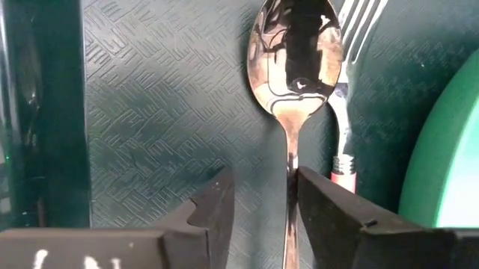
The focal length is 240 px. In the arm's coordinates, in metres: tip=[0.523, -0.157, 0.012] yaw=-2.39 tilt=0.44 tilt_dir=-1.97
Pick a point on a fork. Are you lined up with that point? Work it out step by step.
Fork: at (346, 89)
Where the gripper would land: (257, 174)
Offset right in the image: about 0.047 m
Offset up in the image: about 0.041 m
Image right, in the arm's axes = (cos(yaw), sin(yaw)) = (cos(-2.39), sin(-2.39)) = (-0.731, -0.683)
Image up, in the arm's axes = (-sin(yaw), cos(yaw)) = (0.683, -0.731)
Move = offset right * image right + offset up * image up = 0.047 * (-0.731, -0.683) + 0.041 * (0.683, -0.731) = (-0.006, -0.062) m
Target = tip + move = (0.523, -0.157) + (-0.006, -0.062) = (0.517, -0.219) m
Length of the move = sqrt((-0.006)^2 + (-0.062)^2) = 0.062 m
Lined up (within 0.02 m)? 0.062 >= 0.02, so no
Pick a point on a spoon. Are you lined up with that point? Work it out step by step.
Spoon: at (294, 67)
Where the gripper would land: (257, 174)
Offset right in the image: about 0.008 m
Offset up in the image: about 0.048 m
Image right, in the arm's axes = (cos(yaw), sin(yaw)) = (cos(-2.39), sin(-2.39)) = (-0.731, -0.683)
Image up, in the arm's axes = (-sin(yaw), cos(yaw)) = (0.683, -0.731)
Move = offset right * image right + offset up * image up = 0.008 * (-0.731, -0.683) + 0.048 * (0.683, -0.731) = (0.027, -0.041) m
Target = tip + move = (0.523, -0.157) + (0.027, -0.041) = (0.550, -0.198) m
Length of the move = sqrt(0.027^2 + (-0.041)^2) = 0.049 m
Lined up (within 0.02 m)? 0.049 >= 0.02, so no
